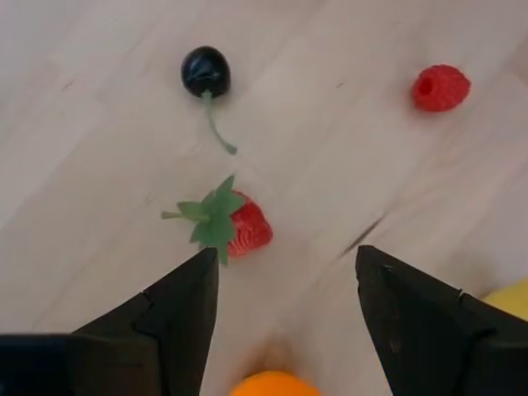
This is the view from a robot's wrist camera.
- how far is the leafy strawberry at pixel [241, 224] away from the gripper tips
Report lengths in cm. Reply in plain English.
- About 5.3cm from the leafy strawberry at pixel [241, 224].
- how far is the raspberry at pixel [440, 86] away from the gripper tips
Report lengths in cm. Reply in plain English.
- About 13.1cm from the raspberry at pixel [440, 86].
- how far is the black cherry at pixel [207, 70] away from the gripper tips
Report lengths in cm. Reply in plain English.
- About 10.5cm from the black cherry at pixel [207, 70].
